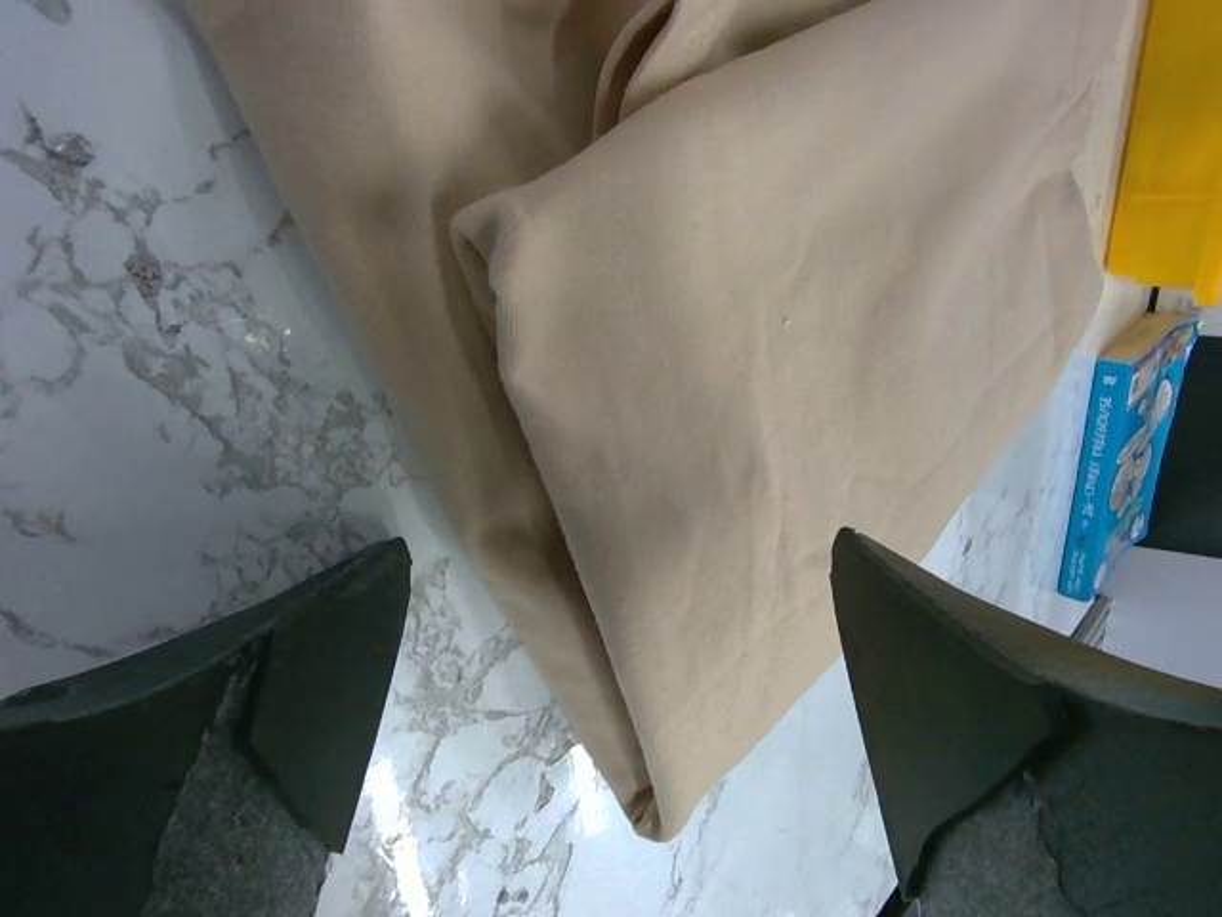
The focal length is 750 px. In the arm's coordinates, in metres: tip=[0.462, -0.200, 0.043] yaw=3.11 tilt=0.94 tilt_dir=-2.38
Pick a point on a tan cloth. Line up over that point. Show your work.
Tan cloth: at (718, 333)
Where the gripper would land: (613, 554)
Error right in the image: about 0.023 m
Error up in the image: about 0.043 m
Image right, in the arm's axes = (cos(yaw), sin(yaw)) = (cos(3.11), sin(3.11)) = (-1.000, 0.032)
Image up, in the arm's axes = (-sin(yaw), cos(yaw)) = (-0.032, -1.000)
Move = error right * image right + error up * image up = 0.023 * (-1.000, 0.032) + 0.043 * (-0.032, -1.000) = (-0.024, -0.042) m
Goal = tip + move = (0.462, -0.200) + (-0.024, -0.042) = (0.438, -0.242) m
Length of the move = sqrt((-0.024)^2 + (-0.042)^2) = 0.048 m
Lined up before moving (within 0.02 m)? 0.048 >= 0.02, so no
